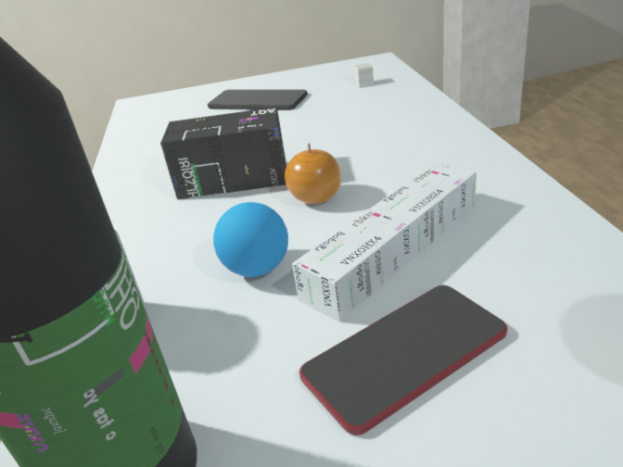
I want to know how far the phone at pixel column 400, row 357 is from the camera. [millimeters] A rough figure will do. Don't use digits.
Three hundred eighty-four millimetres.

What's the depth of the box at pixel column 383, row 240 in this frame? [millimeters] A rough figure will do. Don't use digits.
Four hundred fifty-one millimetres.

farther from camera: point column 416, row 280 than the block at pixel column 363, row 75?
No.

